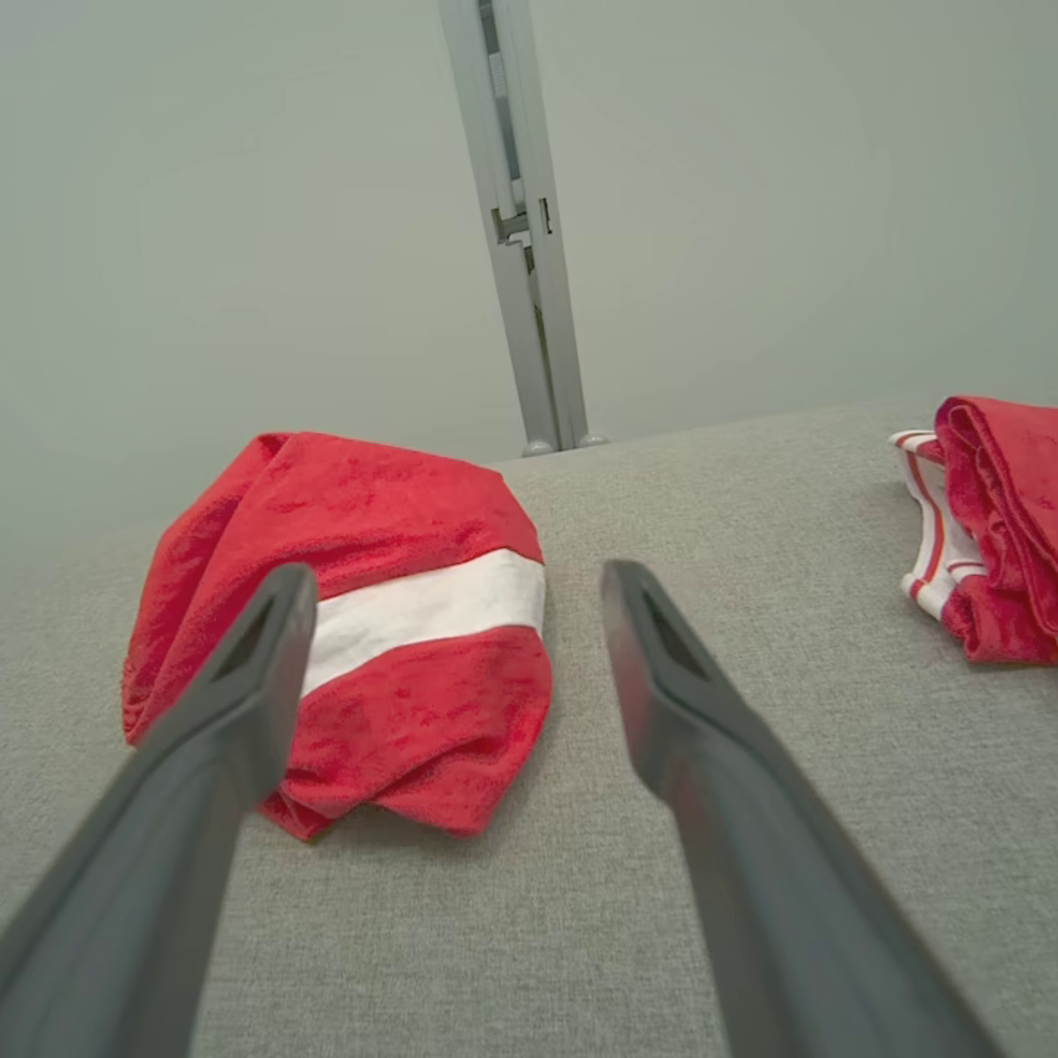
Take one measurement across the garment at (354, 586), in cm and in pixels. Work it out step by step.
True size ≈ 15.7 cm
Edge pixels: (305, 838), (383, 446)
Size in pixels = sqrt((383 - 305)^2 + (838 - 446)^2) = 400 px
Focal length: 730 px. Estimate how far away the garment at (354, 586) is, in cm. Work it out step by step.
Distance from the camera = focal length * true size / size in pixels = 730 * 15.7 / 400 = 28.7 cm
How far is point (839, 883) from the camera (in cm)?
6.2
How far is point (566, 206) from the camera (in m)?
0.731
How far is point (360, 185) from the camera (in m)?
0.754
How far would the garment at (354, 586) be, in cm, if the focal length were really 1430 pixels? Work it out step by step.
Distance from the camera = focal length * true size / size in pixels = 1430 * 15.7 / 400 = 56.1 cm
